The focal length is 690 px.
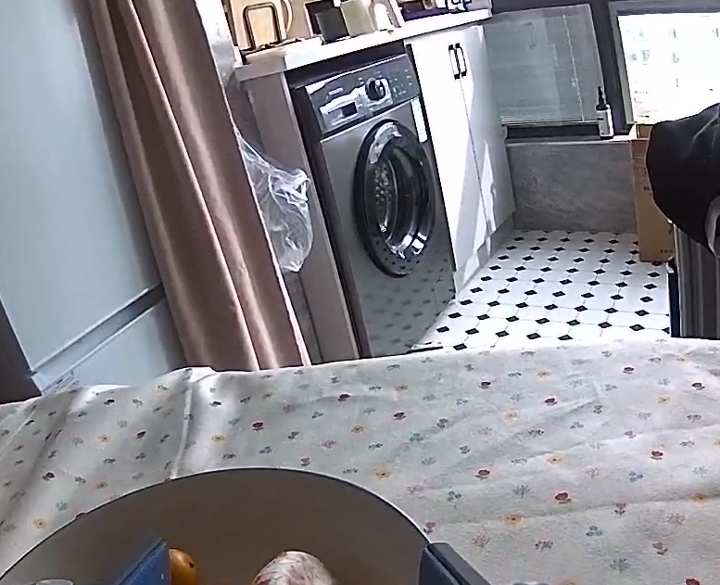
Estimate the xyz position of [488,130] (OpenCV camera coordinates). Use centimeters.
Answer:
(49.5, -62.6, 257.5)

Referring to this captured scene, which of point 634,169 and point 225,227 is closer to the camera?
point 225,227

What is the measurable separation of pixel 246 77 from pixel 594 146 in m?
1.514

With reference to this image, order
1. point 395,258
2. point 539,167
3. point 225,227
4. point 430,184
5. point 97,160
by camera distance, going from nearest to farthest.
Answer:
point 97,160 < point 225,227 < point 395,258 < point 430,184 < point 539,167

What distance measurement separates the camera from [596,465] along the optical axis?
32.0 cm

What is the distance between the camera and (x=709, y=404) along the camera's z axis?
346 mm

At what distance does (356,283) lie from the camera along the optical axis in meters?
1.782

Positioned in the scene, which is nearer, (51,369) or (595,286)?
(51,369)

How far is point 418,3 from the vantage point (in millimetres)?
2407

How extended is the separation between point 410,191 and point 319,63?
487mm

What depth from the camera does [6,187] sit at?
966 mm

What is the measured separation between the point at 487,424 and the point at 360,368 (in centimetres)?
11.6

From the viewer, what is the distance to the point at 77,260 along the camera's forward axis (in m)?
1.088

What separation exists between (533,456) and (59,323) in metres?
0.917

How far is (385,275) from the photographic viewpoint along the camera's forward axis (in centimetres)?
189.7

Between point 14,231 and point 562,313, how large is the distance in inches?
62.90

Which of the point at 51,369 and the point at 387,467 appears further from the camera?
the point at 51,369

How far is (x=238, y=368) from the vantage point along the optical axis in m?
1.318

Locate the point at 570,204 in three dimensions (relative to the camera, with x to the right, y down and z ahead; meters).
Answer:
(0.840, -0.365, 2.670)

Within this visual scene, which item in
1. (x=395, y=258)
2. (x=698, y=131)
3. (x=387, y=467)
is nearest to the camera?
(x=387, y=467)

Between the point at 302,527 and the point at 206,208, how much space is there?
103.1 centimetres

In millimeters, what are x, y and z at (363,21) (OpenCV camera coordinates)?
(24, -782, 1890)

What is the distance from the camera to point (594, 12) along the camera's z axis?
240.0cm
